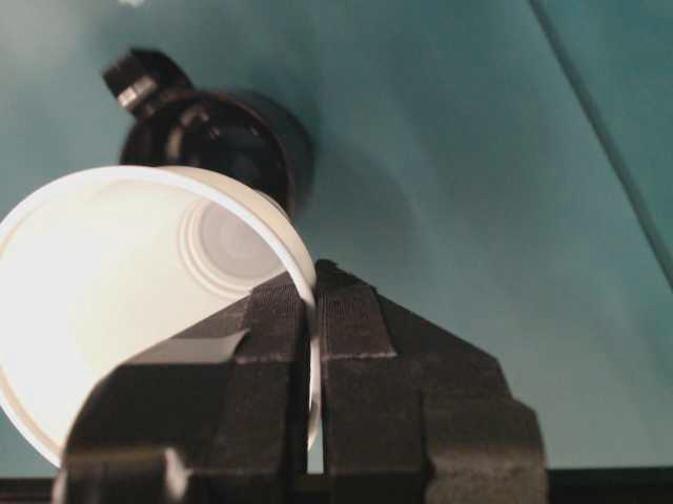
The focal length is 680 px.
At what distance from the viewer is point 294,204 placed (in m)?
0.280

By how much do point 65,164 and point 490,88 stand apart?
0.210 meters

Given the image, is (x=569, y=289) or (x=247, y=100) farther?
(x=569, y=289)

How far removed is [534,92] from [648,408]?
0.164 m

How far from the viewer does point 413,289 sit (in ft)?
1.098

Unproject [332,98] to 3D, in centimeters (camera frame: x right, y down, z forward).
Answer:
(0.0, -7.6, 31.6)

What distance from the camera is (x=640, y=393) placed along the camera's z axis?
13.12 inches

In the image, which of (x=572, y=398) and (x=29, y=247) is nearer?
(x=29, y=247)

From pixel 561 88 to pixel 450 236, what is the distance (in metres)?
0.082

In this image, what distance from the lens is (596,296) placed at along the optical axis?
12.73 inches

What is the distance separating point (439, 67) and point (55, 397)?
0.722 ft

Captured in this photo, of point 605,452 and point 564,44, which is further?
point 605,452

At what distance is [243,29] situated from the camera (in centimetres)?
31.3

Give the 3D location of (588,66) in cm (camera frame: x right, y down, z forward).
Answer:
(11.2, -8.5, 29.8)

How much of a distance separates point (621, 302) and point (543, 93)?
0.346 feet

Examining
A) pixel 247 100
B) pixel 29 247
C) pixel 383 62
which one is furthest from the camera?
pixel 383 62

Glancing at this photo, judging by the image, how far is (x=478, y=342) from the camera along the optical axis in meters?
0.337

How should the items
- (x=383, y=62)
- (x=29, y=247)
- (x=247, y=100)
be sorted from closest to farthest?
1. (x=29, y=247)
2. (x=247, y=100)
3. (x=383, y=62)

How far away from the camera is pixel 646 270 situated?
31.7cm

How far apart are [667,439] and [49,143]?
340 millimetres

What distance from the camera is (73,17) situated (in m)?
0.323

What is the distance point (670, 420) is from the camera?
335mm

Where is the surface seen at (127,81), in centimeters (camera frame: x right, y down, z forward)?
(-7.9, -7.0, 26.4)
